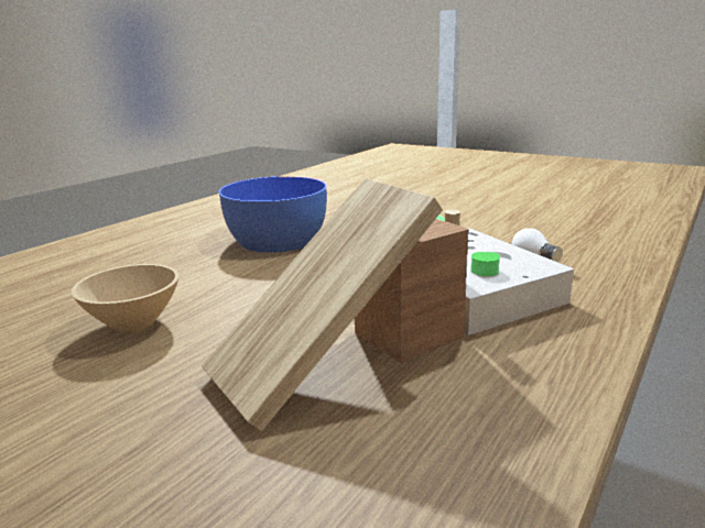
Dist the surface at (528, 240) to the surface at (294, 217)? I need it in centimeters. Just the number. 25.5
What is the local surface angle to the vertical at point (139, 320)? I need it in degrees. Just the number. 38
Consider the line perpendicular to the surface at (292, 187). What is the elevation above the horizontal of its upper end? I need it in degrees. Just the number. 3
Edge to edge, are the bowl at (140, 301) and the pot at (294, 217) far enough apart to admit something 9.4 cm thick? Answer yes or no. yes
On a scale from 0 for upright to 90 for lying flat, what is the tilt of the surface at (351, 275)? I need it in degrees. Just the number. 52
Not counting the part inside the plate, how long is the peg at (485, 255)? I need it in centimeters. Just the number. 1.4
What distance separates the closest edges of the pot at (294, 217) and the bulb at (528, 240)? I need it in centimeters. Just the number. 22.0
